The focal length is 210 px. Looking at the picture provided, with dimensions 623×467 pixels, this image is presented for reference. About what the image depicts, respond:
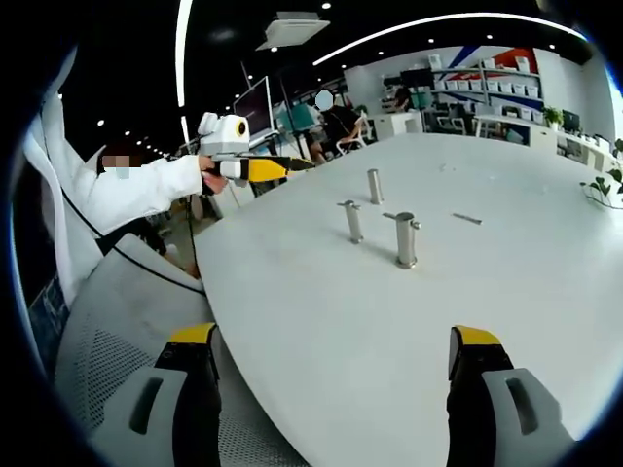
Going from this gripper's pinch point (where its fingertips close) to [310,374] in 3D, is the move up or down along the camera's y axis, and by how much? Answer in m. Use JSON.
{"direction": "down", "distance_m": 0.057}

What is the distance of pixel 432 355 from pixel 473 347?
0.09 metres

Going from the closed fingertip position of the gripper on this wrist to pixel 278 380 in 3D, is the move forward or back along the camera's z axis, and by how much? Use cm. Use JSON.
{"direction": "forward", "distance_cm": 2.6}

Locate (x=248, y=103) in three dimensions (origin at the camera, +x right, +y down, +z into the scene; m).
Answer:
(-0.331, -0.594, 0.727)

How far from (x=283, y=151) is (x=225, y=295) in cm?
210.7

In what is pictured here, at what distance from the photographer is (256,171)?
9.04 inches

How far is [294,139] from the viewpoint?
198.3 cm

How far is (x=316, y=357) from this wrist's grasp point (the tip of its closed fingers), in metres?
0.06

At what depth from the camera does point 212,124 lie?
0.799 feet

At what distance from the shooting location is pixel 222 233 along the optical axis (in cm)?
46.7

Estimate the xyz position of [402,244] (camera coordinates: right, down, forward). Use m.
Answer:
(0.086, 0.007, 0.216)

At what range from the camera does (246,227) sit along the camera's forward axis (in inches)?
17.92

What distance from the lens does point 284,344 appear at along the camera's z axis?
18.5 centimetres

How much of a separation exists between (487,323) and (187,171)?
0.43 m

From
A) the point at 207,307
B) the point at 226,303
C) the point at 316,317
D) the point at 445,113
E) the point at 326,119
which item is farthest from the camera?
the point at 445,113

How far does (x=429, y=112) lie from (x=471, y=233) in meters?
4.75

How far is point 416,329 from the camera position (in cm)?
16.1

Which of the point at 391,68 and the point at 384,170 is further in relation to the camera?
the point at 391,68

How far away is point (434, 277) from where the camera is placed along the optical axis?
7.95 inches

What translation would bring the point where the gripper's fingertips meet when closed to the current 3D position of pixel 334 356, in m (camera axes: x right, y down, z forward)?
(0.005, 0.043, 0.037)

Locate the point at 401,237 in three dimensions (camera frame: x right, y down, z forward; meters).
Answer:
(0.083, 0.000, 0.211)

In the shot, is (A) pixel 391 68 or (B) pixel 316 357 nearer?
(B) pixel 316 357

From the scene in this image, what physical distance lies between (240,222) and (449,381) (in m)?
0.51

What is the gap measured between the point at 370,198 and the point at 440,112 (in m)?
4.73

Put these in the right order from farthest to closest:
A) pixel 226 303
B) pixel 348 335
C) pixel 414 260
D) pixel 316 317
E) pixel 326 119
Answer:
pixel 326 119 > pixel 226 303 > pixel 414 260 > pixel 316 317 > pixel 348 335

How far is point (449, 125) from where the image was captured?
3.44 metres
